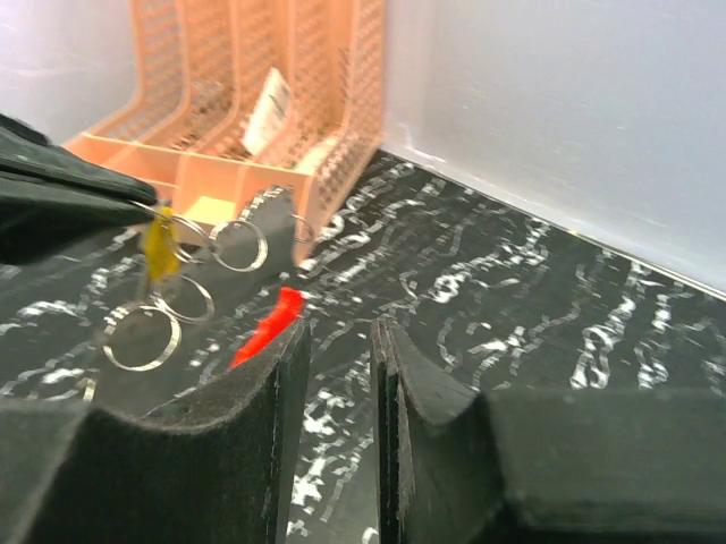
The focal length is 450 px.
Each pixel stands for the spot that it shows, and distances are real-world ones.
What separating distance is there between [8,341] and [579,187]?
2.157 feet

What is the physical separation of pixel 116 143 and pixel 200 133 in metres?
0.125

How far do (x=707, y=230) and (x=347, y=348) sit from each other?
408 mm

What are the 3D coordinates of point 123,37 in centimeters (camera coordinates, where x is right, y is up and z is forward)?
(-36.1, 35.7, 66.1)

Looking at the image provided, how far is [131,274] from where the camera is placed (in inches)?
20.19

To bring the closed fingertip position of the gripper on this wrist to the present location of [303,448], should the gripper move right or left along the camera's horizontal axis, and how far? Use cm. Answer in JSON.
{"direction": "left", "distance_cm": 4.1}

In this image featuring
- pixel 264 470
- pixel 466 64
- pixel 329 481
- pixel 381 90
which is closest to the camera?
pixel 264 470

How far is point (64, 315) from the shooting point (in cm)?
47.0

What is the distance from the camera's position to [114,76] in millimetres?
676

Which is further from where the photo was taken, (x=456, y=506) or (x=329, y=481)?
(x=329, y=481)

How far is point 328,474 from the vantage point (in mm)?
349

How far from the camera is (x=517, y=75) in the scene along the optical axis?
53.0 centimetres

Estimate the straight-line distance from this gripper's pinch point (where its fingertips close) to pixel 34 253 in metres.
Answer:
0.135

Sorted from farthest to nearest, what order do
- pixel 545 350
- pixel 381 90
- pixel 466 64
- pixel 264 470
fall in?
pixel 381 90
pixel 466 64
pixel 545 350
pixel 264 470

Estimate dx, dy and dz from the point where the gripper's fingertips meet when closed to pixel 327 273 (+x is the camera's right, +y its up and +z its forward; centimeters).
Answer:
(-3.3, 2.0, 35.8)

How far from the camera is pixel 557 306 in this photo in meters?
0.466

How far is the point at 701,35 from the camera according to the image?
401mm

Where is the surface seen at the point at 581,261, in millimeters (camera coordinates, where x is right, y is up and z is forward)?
(252, 17, 515)

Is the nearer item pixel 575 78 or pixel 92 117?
pixel 575 78

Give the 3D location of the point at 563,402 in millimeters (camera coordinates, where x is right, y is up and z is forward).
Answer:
(15, -10, 34)

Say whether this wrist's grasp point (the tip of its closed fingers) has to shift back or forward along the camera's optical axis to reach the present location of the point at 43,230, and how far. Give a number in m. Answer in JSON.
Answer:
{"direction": "forward", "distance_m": 0.025}

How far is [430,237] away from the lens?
55.0cm

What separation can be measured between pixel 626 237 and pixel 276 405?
561mm

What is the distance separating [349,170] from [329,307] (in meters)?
0.230

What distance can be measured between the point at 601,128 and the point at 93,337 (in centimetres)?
59.1

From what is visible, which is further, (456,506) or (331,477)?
(331,477)

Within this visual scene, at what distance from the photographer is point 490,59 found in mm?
542
